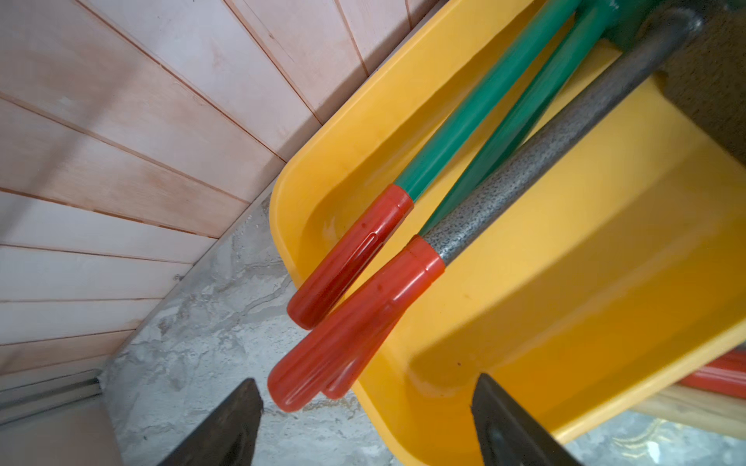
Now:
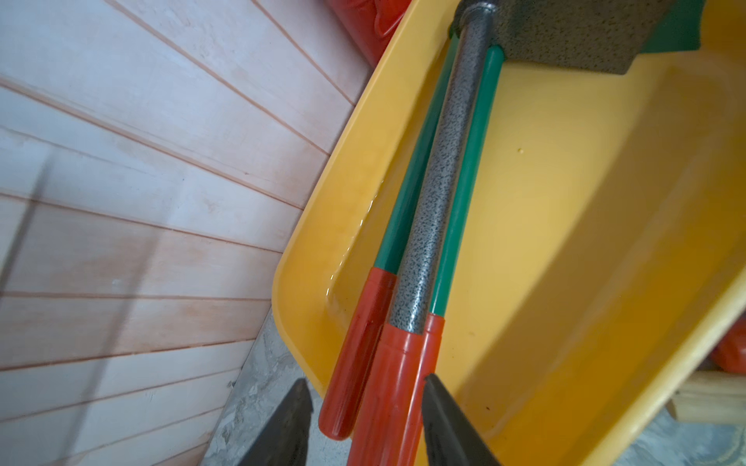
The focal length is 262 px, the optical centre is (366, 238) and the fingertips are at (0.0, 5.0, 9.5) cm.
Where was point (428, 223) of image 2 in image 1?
[511, 178]
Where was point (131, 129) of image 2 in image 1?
out of view
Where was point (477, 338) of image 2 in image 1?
[471, 301]
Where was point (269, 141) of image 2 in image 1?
[310, 9]
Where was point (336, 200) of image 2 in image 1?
[371, 116]
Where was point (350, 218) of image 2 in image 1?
[375, 142]
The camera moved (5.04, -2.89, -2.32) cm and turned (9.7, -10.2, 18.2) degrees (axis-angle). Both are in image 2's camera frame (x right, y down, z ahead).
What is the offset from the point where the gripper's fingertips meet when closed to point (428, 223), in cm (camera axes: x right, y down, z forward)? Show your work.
Same point in image 1: (511, 178)
Lens distortion: small
With the camera's turn undone = (511, 178) rotated by (-9.7, 10.2, -18.2) degrees = (548, 166)
Disparity in x = 548 - 428 = 120 px
Pixels from centre = 548 - 366 = 182 px
Depth = (focal length · move right - pixels from centre · move ahead) / disparity = (262 · 5.04 - 182 · (-2.32)) / 120 = (1320.48 - (-422.24)) / 120 = 1742.72 / 120 = 14.5 cm
Right of the camera = (x - centre x) · depth / focal length = (428 - 366) · 14.5 / 262 = 3.4 cm
Down from the camera = (y - centre y) · depth / focal length = (223 - 238) · 14.5 / 262 = -0.8 cm
From the fingertips = (right, down, depth) - fingertips = (3.4, -0.8, 14.5) - (0.0, 5.0, 9.5) = (3.4, -5.8, 5.0) cm
Would the fingertips close on that exact spot? no
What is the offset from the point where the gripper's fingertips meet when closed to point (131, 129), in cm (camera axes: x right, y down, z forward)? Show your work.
Same point in image 1: out of view, so can't triangulate
Estimated depth ≈ 20.4 cm
Right of the camera ≈ -18.4 cm
Down from the camera ≈ -8.0 cm
From the fingertips = (right, down, depth) - fingertips = (-18.4, -8.0, 20.4) - (0.0, 5.0, 9.5) = (-18.4, -13.0, 10.9) cm
Would the fingertips close on that exact spot? no
